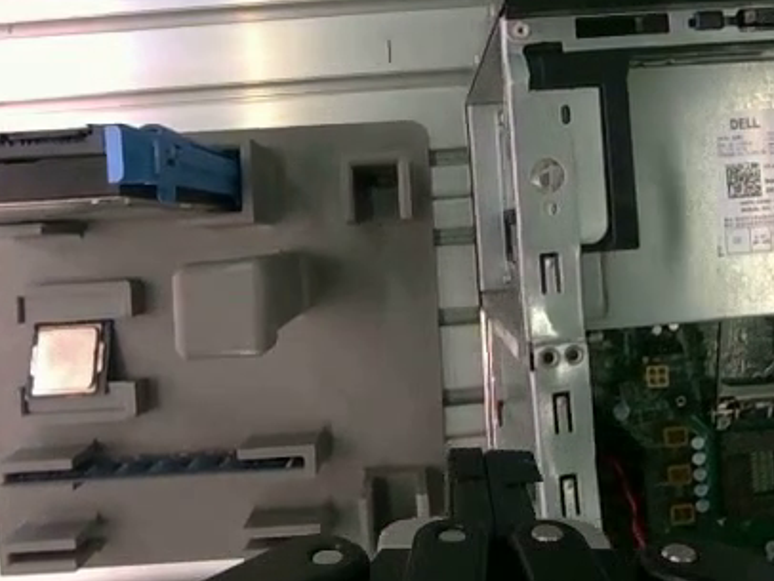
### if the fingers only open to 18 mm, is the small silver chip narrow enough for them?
No

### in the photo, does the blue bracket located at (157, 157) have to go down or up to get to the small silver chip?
Down

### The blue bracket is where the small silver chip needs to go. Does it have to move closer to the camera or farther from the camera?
Closer

